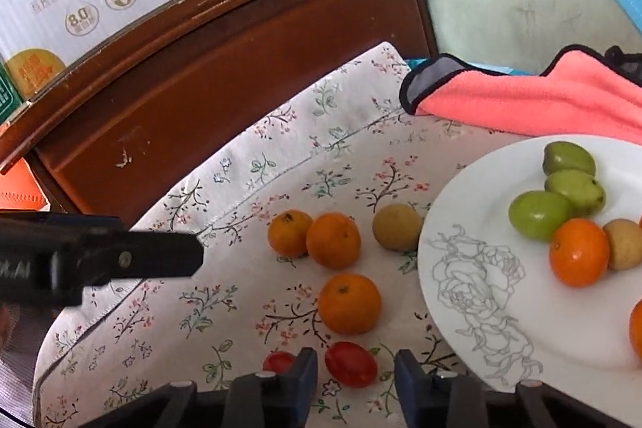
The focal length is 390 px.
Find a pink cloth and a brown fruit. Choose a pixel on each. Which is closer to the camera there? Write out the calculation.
Pink cloth: at (568, 98), depth ≈ 24.1 cm
Brown fruit: at (397, 226), depth ≈ 21.6 cm
Comparison: 21.6 < 24.1
Closer to the camera: brown fruit
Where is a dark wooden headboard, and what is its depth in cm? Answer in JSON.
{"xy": [214, 63], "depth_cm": 29.5}
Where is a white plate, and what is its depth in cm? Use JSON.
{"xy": [473, 251], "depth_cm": 19.9}
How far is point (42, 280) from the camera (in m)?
0.080
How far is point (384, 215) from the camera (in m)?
0.221
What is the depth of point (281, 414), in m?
0.088
